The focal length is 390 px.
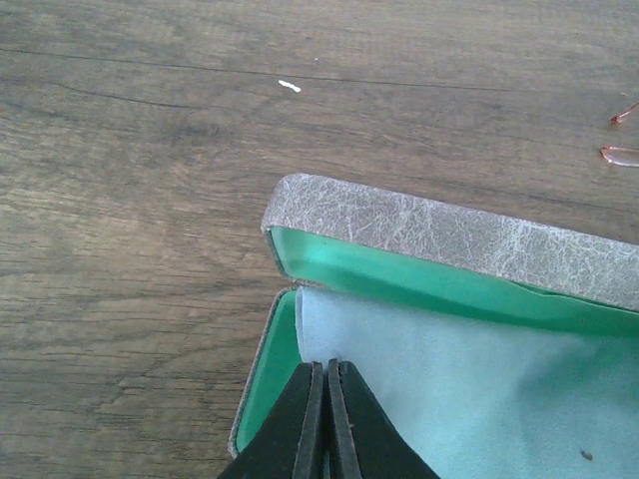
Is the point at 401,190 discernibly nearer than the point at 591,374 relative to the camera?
No

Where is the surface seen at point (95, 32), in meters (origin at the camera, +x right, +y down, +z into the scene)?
(-0.146, -0.135, 0.248)

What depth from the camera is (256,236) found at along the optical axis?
18.6 cm

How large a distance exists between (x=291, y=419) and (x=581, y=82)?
0.913 ft

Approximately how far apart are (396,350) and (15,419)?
14.9 centimetres

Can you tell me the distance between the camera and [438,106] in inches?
9.04

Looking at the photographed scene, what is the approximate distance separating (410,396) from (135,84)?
0.744 feet

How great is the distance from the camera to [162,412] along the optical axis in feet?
0.494

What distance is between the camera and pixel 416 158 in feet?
0.693

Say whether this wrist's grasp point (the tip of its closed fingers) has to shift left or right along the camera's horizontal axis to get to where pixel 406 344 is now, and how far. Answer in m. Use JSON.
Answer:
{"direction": "right", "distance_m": 0.022}

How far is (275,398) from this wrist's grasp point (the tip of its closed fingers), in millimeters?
57

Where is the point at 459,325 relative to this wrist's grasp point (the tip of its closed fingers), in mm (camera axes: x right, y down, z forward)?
(38, -11, 16)

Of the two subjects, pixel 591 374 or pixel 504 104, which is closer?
pixel 591 374

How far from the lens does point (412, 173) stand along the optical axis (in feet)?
0.678

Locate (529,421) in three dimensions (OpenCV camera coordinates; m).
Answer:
(0.061, 0.053, 0.115)

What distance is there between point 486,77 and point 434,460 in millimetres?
223

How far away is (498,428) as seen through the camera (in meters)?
0.114

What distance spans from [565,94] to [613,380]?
0.192 meters

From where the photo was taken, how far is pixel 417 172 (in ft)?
0.680

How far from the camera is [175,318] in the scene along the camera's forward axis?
16.7 cm

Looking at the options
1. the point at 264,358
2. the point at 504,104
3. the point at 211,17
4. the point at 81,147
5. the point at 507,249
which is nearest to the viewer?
the point at 507,249

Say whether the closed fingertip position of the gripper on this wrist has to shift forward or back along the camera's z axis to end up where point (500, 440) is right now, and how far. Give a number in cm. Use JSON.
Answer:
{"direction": "forward", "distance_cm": 1.8}

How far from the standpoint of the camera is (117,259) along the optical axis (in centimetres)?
17.8

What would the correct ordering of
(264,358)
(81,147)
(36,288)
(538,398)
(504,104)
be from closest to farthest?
(538,398) → (264,358) → (36,288) → (81,147) → (504,104)

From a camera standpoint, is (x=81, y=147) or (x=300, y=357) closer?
(x=300, y=357)

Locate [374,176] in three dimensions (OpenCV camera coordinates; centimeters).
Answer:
(2.7, -3.5, 20.5)

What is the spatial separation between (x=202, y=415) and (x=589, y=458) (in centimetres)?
13.0
